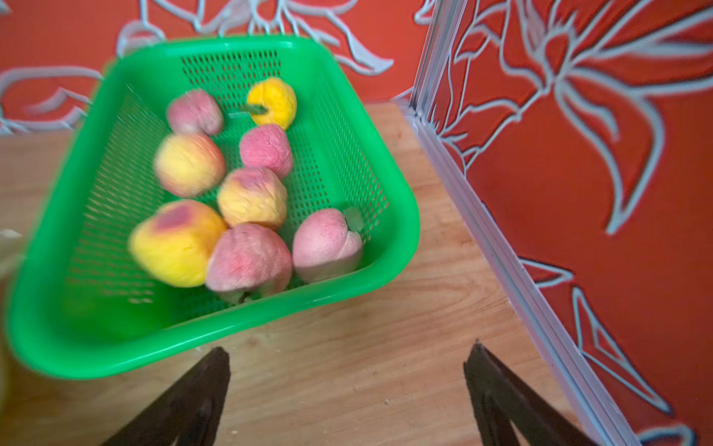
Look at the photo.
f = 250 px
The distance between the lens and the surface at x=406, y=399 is 8.3 inches.
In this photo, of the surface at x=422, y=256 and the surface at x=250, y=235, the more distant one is the surface at x=422, y=256.
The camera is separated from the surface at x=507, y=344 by 9.6 inches.
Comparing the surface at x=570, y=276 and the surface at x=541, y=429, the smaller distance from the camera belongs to the surface at x=541, y=429.
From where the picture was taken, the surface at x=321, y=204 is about 12.3 inches away.
